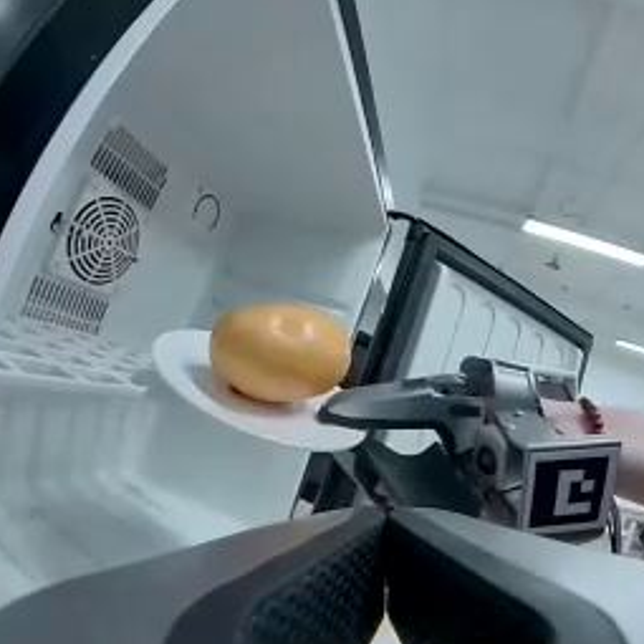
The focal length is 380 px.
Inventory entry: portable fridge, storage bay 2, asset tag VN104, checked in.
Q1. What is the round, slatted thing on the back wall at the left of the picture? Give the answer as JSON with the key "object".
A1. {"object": "fan grille"}

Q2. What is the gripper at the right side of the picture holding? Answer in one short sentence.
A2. It is holding a white plate by its edge.

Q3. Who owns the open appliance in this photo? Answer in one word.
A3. Unknown

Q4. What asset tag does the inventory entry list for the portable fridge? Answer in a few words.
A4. Asset tag VN104

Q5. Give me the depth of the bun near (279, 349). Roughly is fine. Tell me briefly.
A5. Depth: 23 cm.

